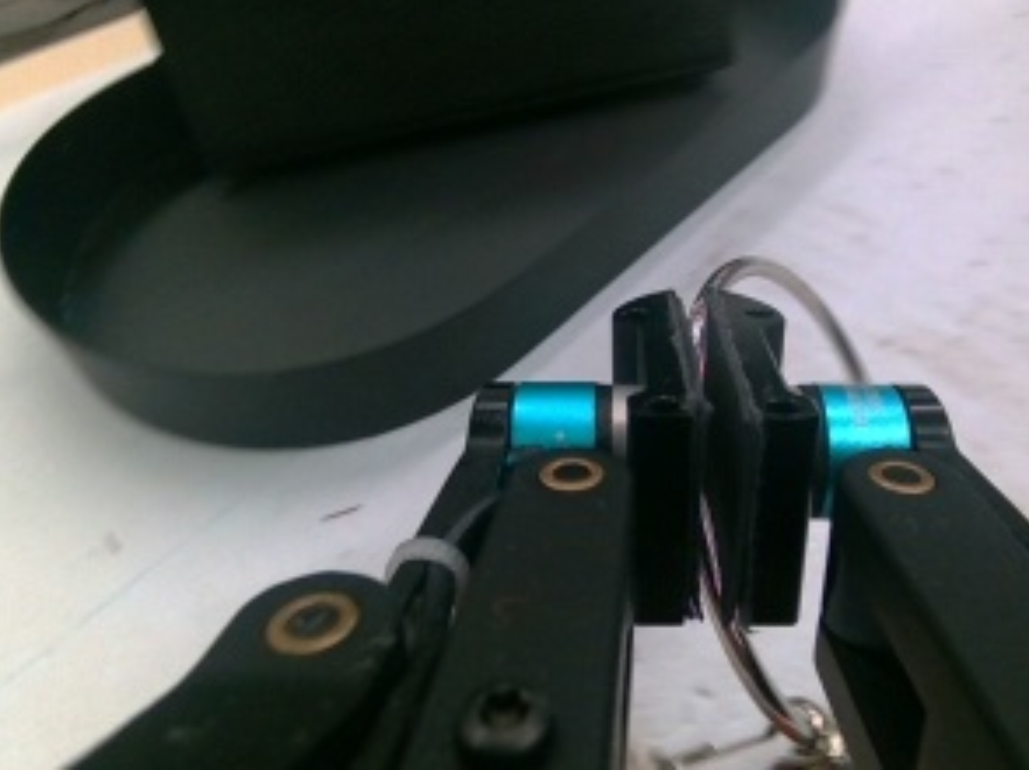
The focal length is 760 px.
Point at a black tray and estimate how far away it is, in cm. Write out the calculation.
Pixel: (285, 306)
Opposite edges: (26, 303), (777, 134)
Size in pixels = sqrt((777 - 26)^2 + (303 - 134)^2) = 770 px
Actual size: about 22.4 cm
Depth = focal length * actual size / size in pixels = 760 * 22.4 / 770 = 22.1 cm
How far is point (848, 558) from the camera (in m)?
0.07
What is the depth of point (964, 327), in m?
0.21
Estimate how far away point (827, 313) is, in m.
0.21
